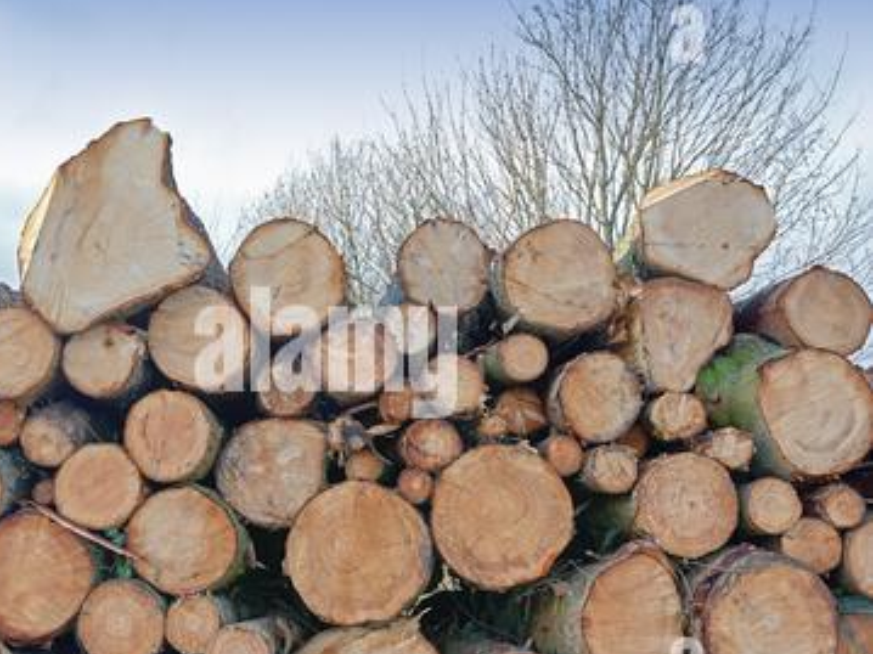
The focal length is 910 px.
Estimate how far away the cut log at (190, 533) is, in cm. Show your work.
Endpoints: (125, 542), (251, 543)
Real size ≈ 33.4 cm
Apparent size = √((251 - 125)² + (543 - 542)²) = 126 px
Depth = focal length · real size / apparent size = 910 · 33.4 / 126 = 241.2 cm
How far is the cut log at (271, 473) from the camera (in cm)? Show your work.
Endpoints: (214, 473), (326, 473)
Real size ≈ 30.6 cm
Apparent size = 326 - 214 = 112 px
Depth = focal length · real size / apparent size = 910 · 30.6 / 112 = 248.6 cm
